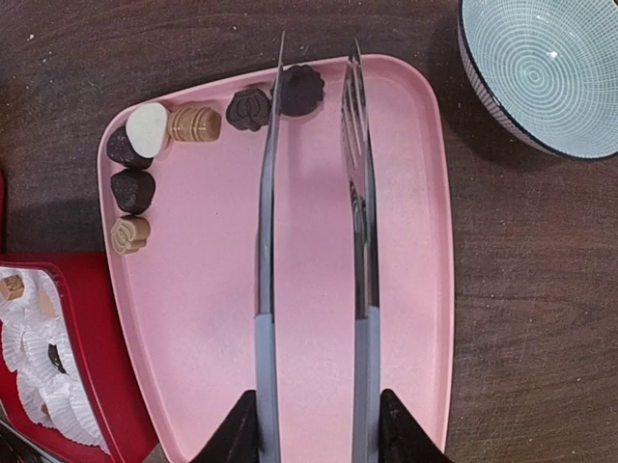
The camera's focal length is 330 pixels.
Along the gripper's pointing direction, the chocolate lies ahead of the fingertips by 121 mm.
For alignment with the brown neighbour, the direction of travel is left.
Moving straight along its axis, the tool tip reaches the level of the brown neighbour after 120 mm.
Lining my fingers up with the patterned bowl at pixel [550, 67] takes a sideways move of 138 mm right.
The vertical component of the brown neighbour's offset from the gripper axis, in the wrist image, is 80 mm up.
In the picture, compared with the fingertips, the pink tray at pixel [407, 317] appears higher.
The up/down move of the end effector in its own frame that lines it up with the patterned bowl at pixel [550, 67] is 118 mm up.
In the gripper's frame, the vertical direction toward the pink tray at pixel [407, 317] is down.
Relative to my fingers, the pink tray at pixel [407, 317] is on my right.
